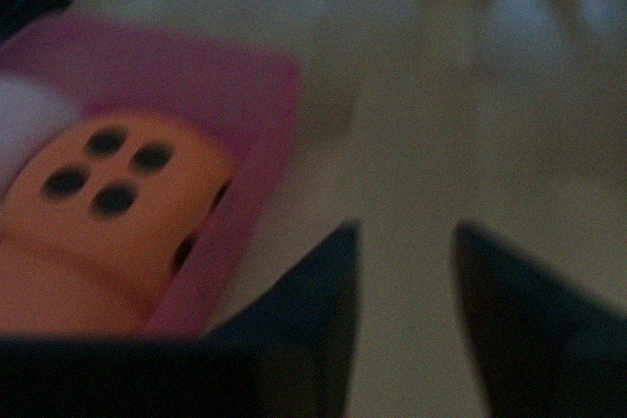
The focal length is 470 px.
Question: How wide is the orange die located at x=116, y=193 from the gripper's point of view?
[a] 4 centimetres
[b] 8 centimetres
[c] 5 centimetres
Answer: b

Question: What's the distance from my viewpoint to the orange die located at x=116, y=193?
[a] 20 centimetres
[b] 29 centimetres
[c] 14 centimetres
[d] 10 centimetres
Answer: a

